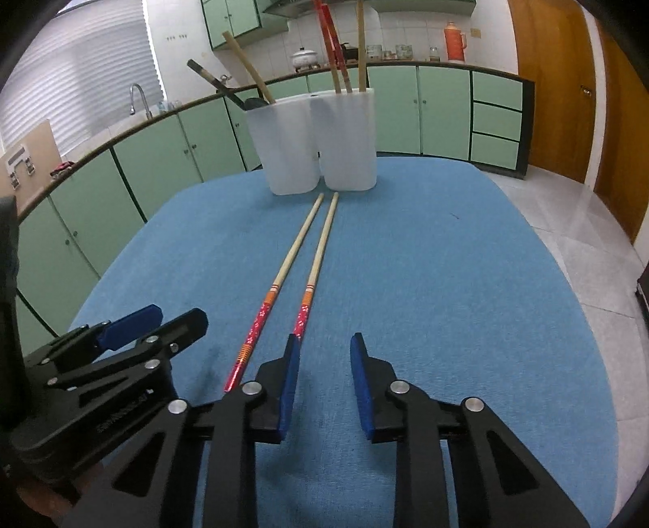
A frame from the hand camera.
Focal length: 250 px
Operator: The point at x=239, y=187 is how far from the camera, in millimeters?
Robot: Approximately 375 mm.
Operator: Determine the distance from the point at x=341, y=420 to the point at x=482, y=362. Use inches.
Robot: Approximately 3.5 in.
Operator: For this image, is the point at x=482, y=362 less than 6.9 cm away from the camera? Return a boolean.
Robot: False
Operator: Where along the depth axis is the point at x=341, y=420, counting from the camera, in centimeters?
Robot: Approximately 11.7 cm.
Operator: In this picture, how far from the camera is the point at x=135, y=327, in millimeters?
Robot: Approximately 136 mm.
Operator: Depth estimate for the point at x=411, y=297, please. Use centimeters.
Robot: Approximately 16.8 cm.
